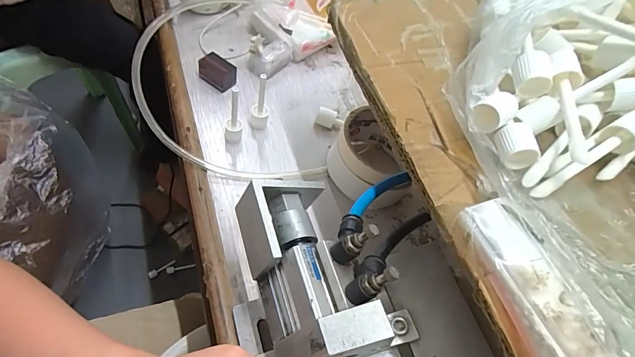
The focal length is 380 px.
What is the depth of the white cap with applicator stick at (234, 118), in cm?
37.4
